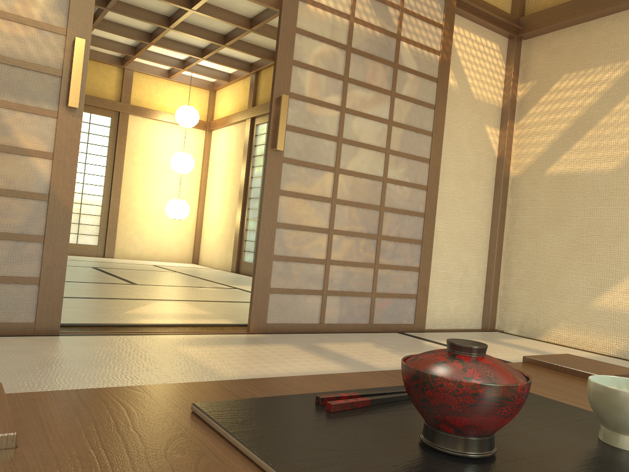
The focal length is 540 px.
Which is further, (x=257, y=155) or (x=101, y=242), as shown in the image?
(x=101, y=242)

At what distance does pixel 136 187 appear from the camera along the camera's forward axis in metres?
8.49

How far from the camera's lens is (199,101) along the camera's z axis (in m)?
9.00

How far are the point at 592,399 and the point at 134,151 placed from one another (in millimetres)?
8645

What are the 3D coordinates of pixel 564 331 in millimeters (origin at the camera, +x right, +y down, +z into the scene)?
(1696, 649, 3699)

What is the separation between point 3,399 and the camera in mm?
430

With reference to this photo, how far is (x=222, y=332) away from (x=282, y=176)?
0.90m

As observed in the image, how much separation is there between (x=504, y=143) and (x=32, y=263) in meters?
3.29

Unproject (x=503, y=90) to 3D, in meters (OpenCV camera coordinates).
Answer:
(1.45, -1.11, 4.17)

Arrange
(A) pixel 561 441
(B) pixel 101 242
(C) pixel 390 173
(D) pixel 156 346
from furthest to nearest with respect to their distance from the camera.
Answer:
(B) pixel 101 242 → (C) pixel 390 173 → (D) pixel 156 346 → (A) pixel 561 441

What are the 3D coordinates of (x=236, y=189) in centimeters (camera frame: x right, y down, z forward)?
(-115, -69, 807)

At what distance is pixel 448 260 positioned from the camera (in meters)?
3.91

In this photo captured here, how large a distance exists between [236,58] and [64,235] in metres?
5.91

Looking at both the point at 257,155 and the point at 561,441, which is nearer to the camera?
the point at 561,441

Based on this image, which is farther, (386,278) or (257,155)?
(257,155)

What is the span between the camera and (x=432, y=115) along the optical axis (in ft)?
11.9

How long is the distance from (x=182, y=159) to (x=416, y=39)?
210 inches

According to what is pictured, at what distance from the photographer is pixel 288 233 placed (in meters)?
3.04

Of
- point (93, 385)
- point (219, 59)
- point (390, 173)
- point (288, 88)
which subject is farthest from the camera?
point (219, 59)

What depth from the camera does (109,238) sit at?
27.0ft

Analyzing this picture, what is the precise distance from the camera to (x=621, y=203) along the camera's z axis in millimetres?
3460

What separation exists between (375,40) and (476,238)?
1646 millimetres

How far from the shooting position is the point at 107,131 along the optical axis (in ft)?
27.0
